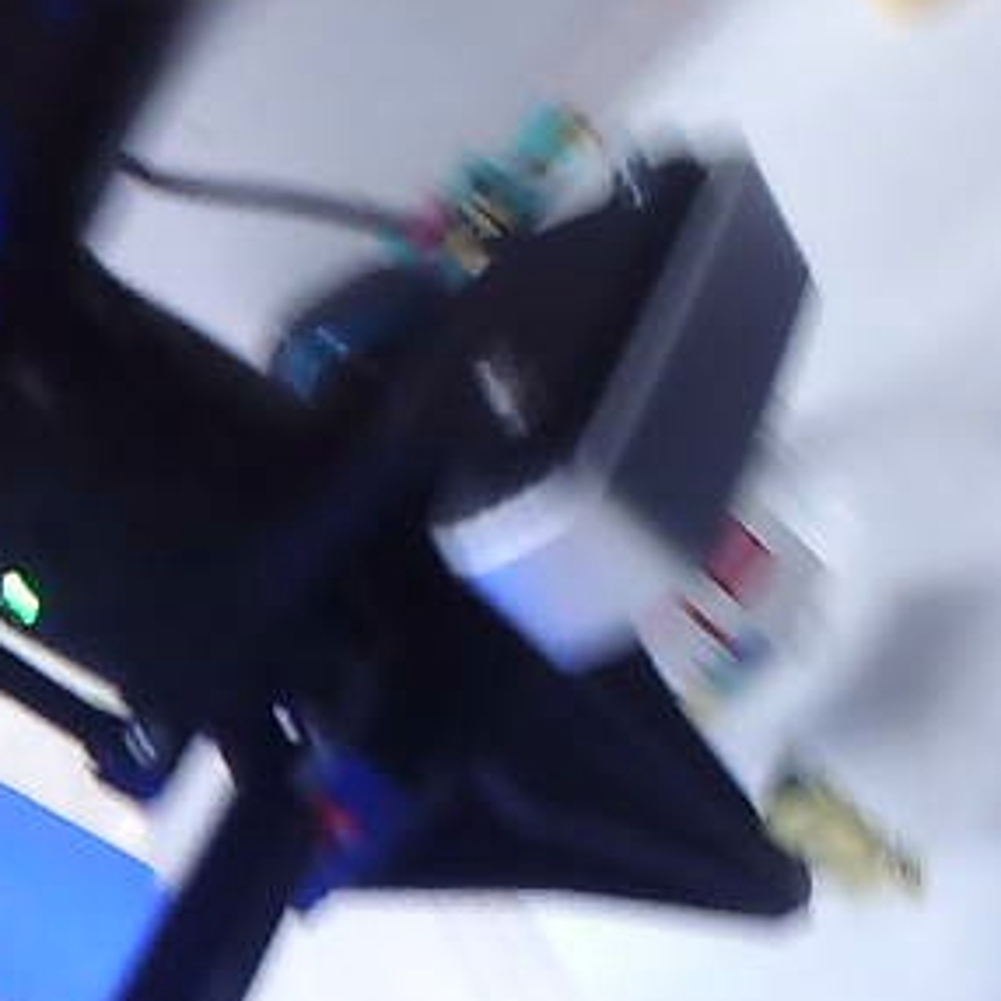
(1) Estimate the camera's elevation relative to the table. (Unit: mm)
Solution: 249 mm
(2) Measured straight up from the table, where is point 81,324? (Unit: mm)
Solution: 182 mm
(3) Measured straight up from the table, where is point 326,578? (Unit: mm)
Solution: 141 mm
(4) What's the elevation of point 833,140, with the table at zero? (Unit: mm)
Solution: 0 mm
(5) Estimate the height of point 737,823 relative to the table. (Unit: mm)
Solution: 60 mm
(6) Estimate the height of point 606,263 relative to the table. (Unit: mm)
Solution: 158 mm
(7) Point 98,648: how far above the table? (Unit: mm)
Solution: 153 mm
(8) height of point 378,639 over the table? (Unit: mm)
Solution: 129 mm
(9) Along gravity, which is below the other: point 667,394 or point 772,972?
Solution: point 772,972
